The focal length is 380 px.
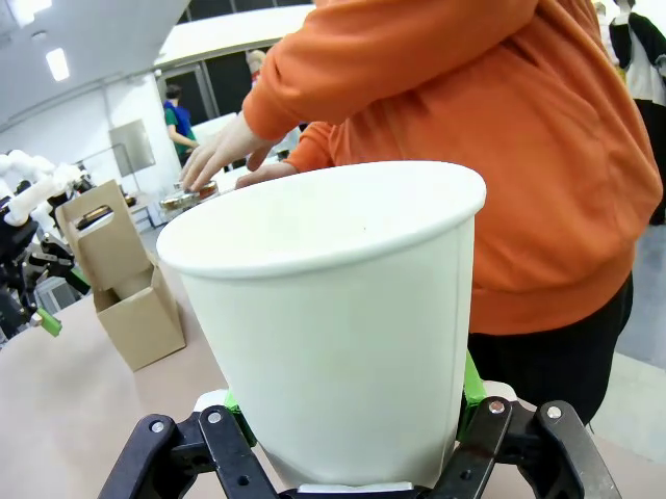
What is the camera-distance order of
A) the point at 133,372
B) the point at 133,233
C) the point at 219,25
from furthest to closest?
the point at 219,25
the point at 133,233
the point at 133,372

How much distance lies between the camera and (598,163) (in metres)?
0.23

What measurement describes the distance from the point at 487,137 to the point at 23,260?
519 mm

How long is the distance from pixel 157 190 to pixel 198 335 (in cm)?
614.9

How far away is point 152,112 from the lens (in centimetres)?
552.5

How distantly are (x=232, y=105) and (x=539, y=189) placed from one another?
22.277ft

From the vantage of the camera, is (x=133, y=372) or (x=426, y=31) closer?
(x=426, y=31)

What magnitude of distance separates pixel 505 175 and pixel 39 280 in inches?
20.94

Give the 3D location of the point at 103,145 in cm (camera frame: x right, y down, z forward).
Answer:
(-370.5, -184.0, 514.5)

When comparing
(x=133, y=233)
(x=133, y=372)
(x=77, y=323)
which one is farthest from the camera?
(x=77, y=323)

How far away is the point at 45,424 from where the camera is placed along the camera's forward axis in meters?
0.34

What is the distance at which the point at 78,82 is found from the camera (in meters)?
4.31

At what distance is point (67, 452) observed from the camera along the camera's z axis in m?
0.30

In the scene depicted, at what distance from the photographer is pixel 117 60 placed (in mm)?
4175

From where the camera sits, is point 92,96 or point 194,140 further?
point 92,96

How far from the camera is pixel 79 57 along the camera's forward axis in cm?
336.8

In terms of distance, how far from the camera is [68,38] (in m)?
2.68

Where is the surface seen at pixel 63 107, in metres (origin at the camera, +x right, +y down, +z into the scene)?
(-4.288, -2.413, 4.602)

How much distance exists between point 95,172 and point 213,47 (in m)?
2.87

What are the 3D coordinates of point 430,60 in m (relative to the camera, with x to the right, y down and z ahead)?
(0.073, -0.149, 0.252)

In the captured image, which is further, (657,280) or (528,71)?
(657,280)

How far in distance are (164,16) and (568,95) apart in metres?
4.53

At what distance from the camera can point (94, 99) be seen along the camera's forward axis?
488.9cm
